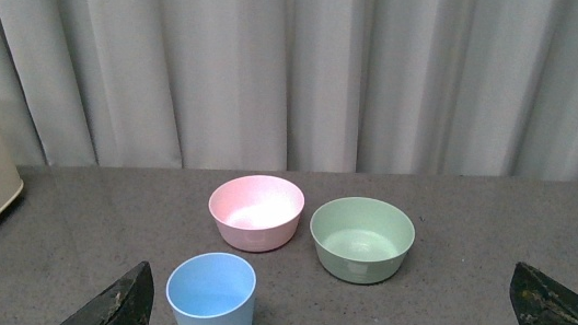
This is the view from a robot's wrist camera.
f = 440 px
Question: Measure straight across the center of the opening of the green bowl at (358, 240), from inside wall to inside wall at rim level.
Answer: 11.0 cm

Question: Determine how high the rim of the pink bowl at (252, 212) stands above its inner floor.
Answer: 4.3 cm

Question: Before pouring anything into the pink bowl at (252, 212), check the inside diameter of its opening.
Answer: 11.3 cm

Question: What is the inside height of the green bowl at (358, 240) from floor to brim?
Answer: 4.4 cm

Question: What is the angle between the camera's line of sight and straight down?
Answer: 62 degrees

